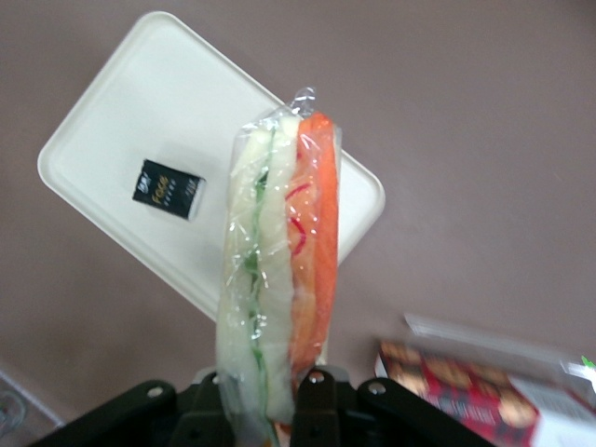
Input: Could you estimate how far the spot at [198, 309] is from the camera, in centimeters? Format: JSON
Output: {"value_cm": 46.0}
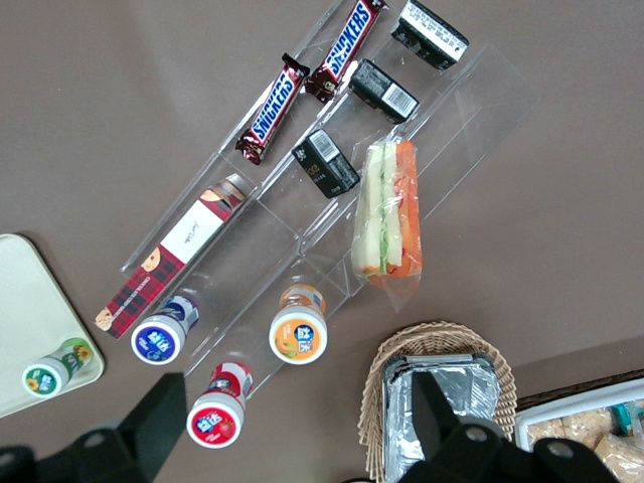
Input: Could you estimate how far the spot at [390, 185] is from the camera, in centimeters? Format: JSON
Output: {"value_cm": 36.4}
